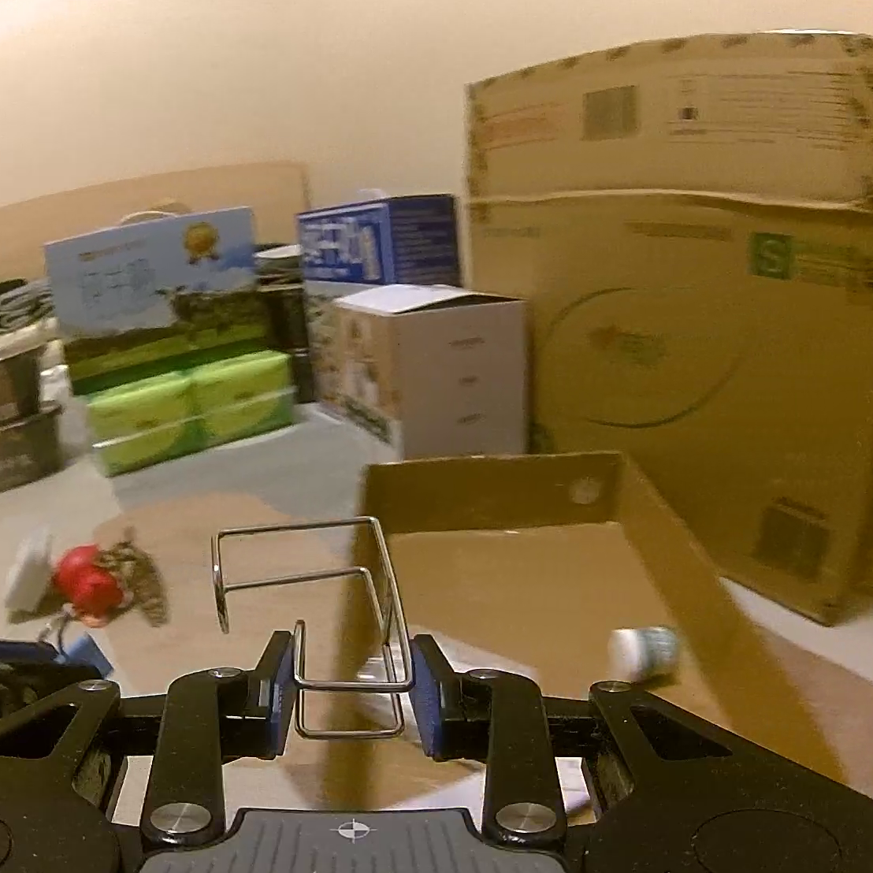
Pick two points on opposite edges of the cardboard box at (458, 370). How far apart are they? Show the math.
Real size ~ 16.7 cm
Edge pixels: (340, 372), (524, 370)
Apparent size = sqrt((524 - 340)**2 + (372 - 370)**2) = 184 px
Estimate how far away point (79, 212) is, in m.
1.474
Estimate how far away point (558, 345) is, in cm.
46.4
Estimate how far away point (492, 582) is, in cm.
41.0
